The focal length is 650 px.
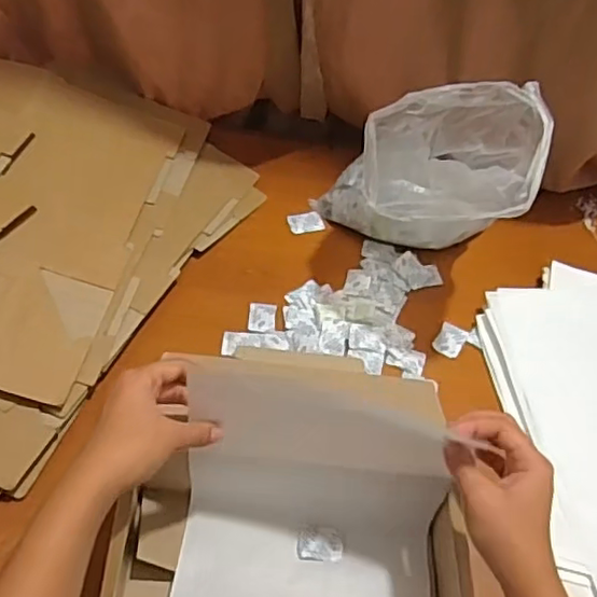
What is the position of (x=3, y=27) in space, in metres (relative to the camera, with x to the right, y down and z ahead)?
(-0.384, -0.353, 0.840)

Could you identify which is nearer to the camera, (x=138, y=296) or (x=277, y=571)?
(x=277, y=571)

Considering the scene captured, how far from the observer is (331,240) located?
788mm

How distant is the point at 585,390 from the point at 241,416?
1.187 feet

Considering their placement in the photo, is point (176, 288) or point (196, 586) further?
point (176, 288)

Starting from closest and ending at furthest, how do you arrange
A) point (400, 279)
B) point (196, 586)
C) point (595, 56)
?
point (196, 586) → point (595, 56) → point (400, 279)

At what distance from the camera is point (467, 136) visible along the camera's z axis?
2.117 ft

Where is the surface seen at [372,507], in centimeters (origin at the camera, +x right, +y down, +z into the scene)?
(6.8, 19.2, 59.4)

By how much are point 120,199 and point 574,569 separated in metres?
0.588

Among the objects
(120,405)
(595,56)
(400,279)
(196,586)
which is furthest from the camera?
(400,279)

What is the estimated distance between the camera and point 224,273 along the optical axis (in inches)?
29.02

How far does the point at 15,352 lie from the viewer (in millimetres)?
615

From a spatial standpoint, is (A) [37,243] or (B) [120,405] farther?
(A) [37,243]

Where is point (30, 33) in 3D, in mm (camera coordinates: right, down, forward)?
(-347, -342, 836)

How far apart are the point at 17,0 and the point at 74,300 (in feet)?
1.368

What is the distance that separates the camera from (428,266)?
77.2 cm

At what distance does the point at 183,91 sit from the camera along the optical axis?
2.783ft

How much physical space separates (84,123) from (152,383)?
44.0cm

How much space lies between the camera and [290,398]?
0.630 m

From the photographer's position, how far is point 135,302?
0.680 meters

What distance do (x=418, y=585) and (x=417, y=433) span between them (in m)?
0.133

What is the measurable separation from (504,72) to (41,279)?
542mm

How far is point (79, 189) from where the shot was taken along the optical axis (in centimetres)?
71.8
